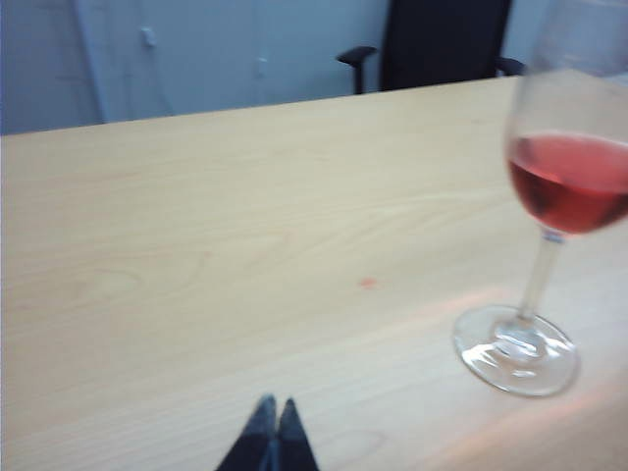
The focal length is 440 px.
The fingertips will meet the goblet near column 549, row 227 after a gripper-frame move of 11.7 cm to the right, 2.1 cm down and 12.7 cm forward.
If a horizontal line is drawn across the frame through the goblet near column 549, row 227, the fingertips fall below it.
